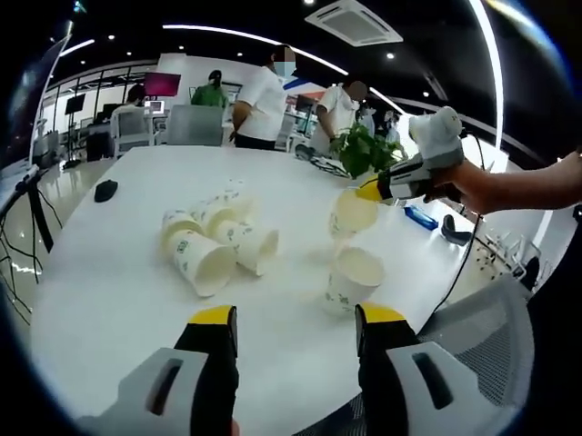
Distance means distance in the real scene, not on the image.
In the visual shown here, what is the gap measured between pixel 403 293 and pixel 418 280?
8.6 centimetres

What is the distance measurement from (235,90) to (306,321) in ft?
15.15

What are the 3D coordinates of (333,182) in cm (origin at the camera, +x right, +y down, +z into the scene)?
(16.8, -16.7, 86.8)

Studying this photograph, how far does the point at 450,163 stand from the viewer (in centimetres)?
19.8

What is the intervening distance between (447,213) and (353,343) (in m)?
1.44

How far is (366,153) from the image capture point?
0.77 metres

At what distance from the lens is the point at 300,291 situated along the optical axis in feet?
0.93

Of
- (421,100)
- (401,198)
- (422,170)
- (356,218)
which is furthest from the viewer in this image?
(421,100)

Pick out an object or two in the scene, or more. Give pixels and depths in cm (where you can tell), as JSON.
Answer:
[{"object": "potted plant", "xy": [364, 151], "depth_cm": 77.3}, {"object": "white table", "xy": [109, 272]}, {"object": "black mouse", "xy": [105, 190]}]

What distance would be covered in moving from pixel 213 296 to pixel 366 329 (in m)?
0.22

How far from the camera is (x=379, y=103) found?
4.20 metres

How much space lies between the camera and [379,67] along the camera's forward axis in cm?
294.6

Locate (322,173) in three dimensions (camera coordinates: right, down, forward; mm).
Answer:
(129, -223, 946)

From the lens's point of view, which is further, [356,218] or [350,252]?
[356,218]

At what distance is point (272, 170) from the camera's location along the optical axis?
0.80m

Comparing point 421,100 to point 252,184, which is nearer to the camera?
point 252,184

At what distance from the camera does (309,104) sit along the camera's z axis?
3.26 metres

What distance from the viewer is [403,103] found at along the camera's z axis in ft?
12.28
